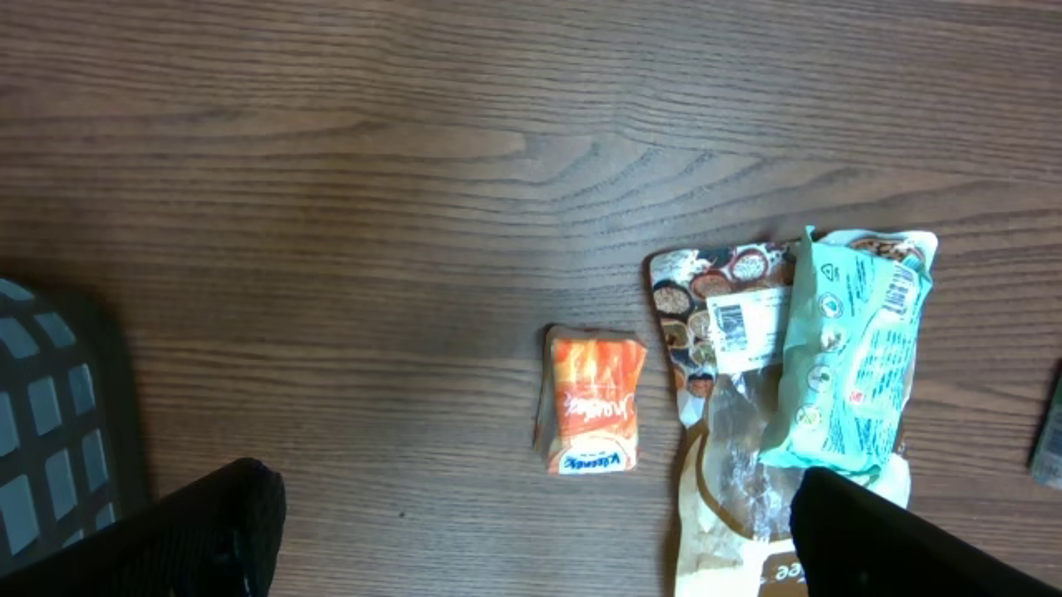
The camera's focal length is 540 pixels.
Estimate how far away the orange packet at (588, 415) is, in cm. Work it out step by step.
Physical size ≈ 7.4 cm
Edges: (583, 472), (596, 332)
Size in pixels = sqrt((596 - 583)^2 + (472 - 332)^2) = 141 px
Depth = focal length * physical size / size in pixels = 540 * 7.4 / 141 = 28.3 cm
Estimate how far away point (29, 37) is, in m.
0.263
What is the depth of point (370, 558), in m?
0.312
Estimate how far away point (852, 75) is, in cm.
29.2
